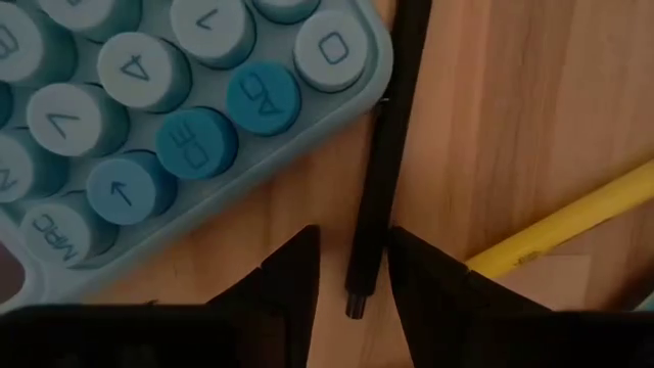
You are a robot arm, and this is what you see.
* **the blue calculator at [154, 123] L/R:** Left
